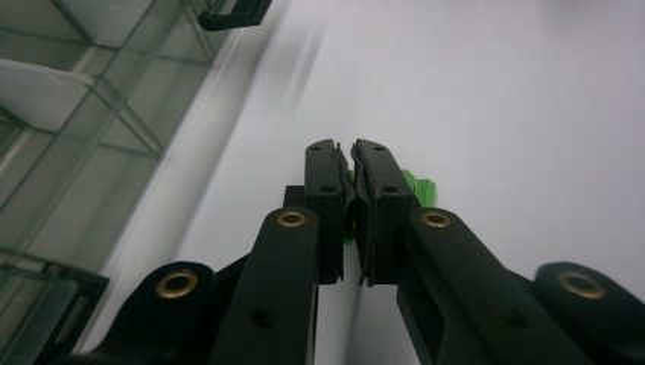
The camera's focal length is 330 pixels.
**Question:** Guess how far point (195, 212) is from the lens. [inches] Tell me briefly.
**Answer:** From where the picture was taken, point (195, 212) is about 4.6 in away.

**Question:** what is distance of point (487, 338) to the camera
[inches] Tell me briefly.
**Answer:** The range from the camera to point (487, 338) is 1.8 in.

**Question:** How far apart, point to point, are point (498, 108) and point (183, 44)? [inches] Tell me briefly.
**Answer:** The segment joining point (498, 108) and point (183, 44) has a length of 4.8 in.

